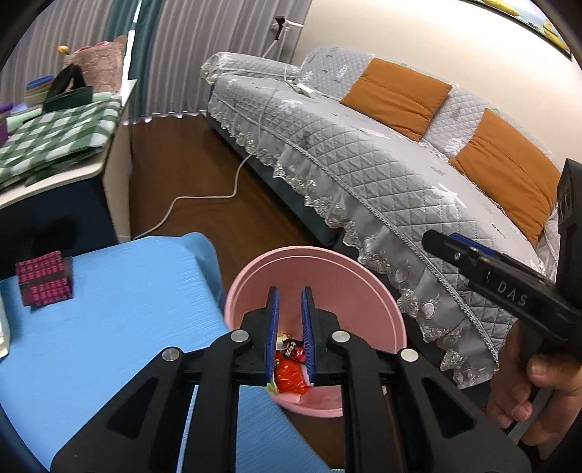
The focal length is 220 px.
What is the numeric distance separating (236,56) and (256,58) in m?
0.156

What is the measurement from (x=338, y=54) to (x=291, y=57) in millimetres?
781

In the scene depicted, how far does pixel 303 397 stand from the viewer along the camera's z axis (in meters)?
0.387

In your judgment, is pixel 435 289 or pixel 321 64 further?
pixel 321 64

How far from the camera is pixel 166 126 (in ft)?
4.369

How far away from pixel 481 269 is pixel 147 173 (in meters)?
1.123

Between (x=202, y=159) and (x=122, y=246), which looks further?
(x=202, y=159)

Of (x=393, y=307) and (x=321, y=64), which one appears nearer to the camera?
(x=393, y=307)

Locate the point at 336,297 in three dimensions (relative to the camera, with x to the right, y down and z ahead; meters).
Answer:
(0.080, 0.107, 0.386)

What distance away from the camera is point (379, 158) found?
18.72 inches

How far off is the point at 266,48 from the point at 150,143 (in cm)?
138.3

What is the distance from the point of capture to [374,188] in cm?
50.0

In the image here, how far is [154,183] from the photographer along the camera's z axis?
0.804 metres

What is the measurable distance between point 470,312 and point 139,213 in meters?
1.001

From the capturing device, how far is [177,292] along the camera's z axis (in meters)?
0.198

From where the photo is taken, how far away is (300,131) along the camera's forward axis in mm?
652

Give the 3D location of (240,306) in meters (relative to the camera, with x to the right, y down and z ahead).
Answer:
(-0.066, 0.090, 0.276)

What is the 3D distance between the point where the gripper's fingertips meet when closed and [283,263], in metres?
0.209

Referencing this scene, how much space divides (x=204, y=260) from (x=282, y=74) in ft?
5.353

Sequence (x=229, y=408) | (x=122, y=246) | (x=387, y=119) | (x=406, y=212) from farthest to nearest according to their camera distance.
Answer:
(x=387, y=119) > (x=406, y=212) > (x=122, y=246) > (x=229, y=408)

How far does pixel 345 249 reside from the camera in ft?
2.123

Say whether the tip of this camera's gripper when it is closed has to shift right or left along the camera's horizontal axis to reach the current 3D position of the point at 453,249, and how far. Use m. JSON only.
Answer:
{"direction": "right", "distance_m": 0.112}

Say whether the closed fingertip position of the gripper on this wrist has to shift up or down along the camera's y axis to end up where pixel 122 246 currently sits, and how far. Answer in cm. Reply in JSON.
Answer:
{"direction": "up", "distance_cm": 2.4}

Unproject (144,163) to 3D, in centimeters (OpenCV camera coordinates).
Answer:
(-73.2, -36.5, 89.7)

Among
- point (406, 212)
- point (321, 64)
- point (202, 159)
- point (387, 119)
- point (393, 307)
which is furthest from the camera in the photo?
point (321, 64)

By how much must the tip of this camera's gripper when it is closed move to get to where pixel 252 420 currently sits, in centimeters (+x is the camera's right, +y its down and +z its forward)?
(-3.1, 11.1, 0.2)

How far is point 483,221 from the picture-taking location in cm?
33.9
